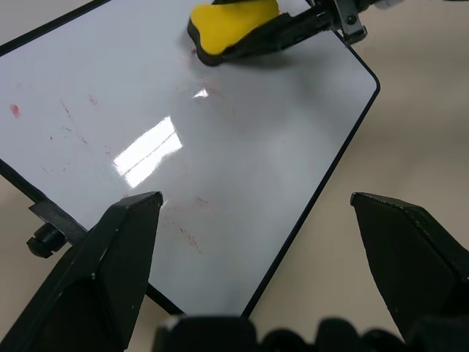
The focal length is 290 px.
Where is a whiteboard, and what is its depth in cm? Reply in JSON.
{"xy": [113, 113], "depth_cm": 15.1}
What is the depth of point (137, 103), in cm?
16.0
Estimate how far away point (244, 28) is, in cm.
18.7
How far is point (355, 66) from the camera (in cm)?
24.2
